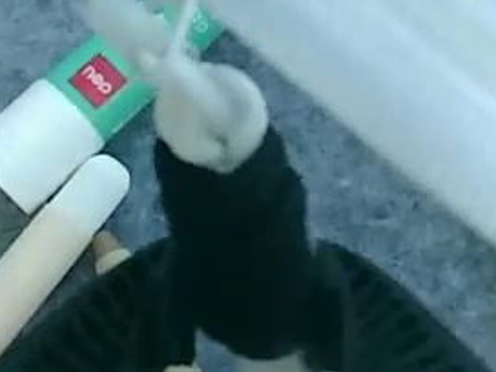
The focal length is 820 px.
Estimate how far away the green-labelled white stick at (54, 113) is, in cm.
17.1
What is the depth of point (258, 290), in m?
0.106
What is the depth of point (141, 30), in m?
0.082
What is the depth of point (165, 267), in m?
0.113
